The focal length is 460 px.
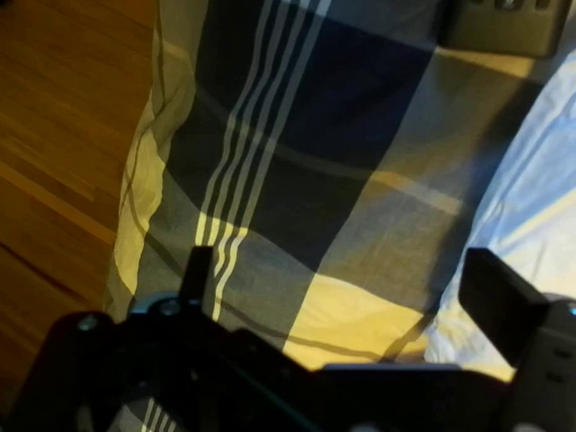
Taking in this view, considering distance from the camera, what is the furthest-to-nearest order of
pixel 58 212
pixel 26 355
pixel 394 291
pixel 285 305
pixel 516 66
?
pixel 26 355 > pixel 58 212 > pixel 285 305 > pixel 394 291 > pixel 516 66

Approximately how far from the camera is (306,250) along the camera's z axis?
0.990ft

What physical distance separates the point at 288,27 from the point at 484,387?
0.209m

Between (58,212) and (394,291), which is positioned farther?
(58,212)

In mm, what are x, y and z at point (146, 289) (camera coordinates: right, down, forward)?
(-125, 65, 397)

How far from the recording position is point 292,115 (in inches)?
10.42

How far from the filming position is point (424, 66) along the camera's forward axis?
236 mm

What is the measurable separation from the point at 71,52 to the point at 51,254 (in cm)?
74.3

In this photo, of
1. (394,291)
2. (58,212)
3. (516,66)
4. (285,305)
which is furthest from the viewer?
(58,212)

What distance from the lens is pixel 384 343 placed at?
0.335 metres

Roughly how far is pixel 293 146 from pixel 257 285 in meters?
0.113

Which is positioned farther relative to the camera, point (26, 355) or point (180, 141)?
point (26, 355)

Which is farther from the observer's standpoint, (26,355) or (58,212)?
(26,355)

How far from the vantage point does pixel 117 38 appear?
3.523 feet

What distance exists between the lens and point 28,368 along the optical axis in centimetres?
196.8

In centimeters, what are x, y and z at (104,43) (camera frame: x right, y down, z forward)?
(-44.8, -42.2, 109.1)

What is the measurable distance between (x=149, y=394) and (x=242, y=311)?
238 mm

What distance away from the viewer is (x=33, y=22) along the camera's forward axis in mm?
1135

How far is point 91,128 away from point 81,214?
12.45 inches

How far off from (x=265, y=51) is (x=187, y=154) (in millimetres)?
101

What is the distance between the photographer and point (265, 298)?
0.336 metres

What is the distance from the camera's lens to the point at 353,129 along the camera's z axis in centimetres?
25.8

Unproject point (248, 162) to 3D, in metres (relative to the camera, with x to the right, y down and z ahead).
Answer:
(-0.025, -0.034, 0.287)
